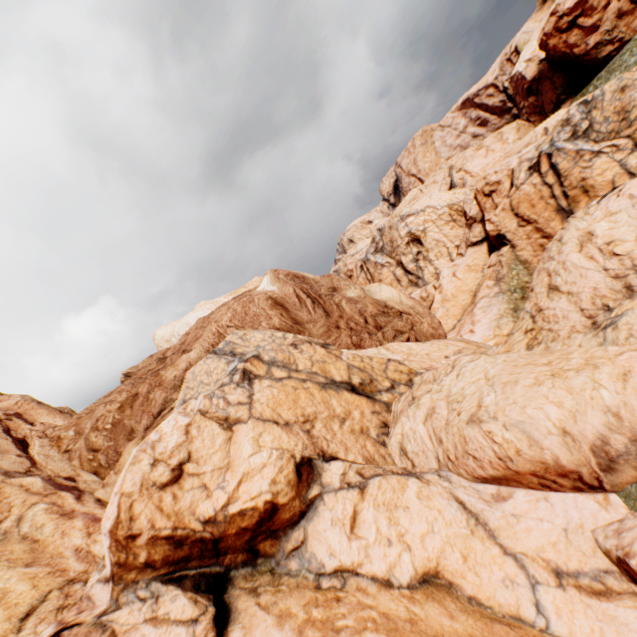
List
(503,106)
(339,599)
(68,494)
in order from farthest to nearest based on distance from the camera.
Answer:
1. (503,106)
2. (68,494)
3. (339,599)

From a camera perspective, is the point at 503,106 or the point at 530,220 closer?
the point at 530,220

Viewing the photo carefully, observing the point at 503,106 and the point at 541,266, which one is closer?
the point at 541,266

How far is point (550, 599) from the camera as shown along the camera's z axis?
4980 mm

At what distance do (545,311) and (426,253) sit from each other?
1346 inches

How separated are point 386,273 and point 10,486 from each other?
40277mm

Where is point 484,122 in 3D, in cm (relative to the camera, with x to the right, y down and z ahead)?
(3896, -4598, 7488)

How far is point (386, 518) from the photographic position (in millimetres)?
6684

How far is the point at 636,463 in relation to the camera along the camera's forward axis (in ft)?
16.5

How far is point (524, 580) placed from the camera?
5.24 metres

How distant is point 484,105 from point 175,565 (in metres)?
94.1

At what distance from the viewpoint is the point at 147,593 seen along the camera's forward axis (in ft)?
21.8

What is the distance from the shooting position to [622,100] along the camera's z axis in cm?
1756

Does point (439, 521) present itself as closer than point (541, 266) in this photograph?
Yes

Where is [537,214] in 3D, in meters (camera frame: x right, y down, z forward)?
(14.79, -7.01, 21.47)

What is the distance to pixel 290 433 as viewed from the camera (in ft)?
27.9

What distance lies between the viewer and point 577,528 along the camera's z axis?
5324 mm

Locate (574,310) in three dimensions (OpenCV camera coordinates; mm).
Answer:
(5950, -196, 7395)

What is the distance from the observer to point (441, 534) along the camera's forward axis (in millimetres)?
6133

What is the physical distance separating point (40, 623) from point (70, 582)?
3.41ft

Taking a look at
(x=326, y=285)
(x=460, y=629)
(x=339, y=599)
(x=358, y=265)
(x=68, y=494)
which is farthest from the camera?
(x=358, y=265)

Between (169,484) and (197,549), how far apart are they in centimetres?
154

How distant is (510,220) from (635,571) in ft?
77.8
